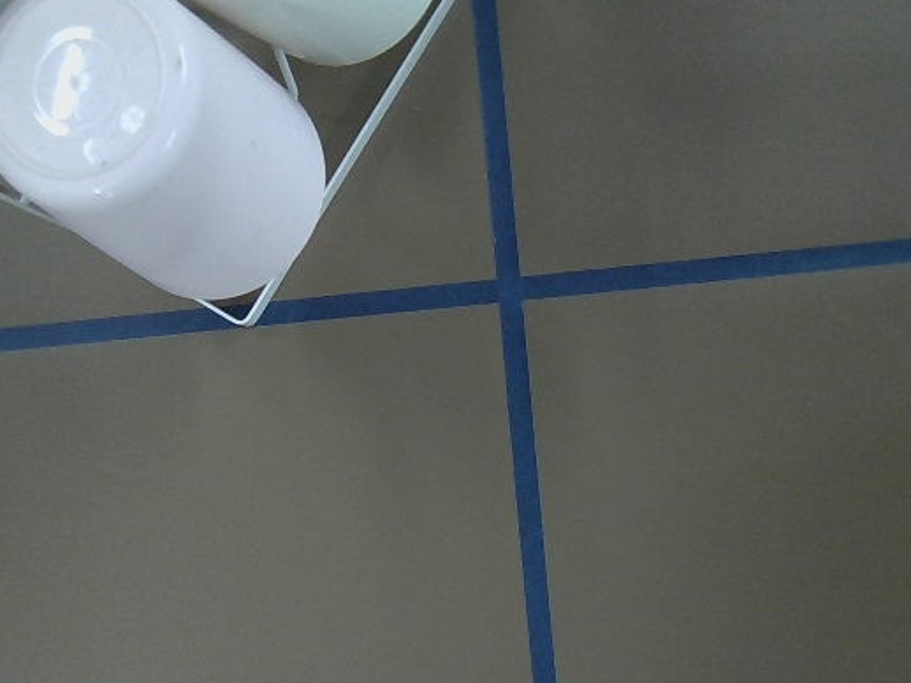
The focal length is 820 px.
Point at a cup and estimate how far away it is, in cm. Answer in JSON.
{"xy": [125, 117], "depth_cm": 19.0}
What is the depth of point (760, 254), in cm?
33.5
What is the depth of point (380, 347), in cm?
34.3
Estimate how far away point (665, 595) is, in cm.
34.0
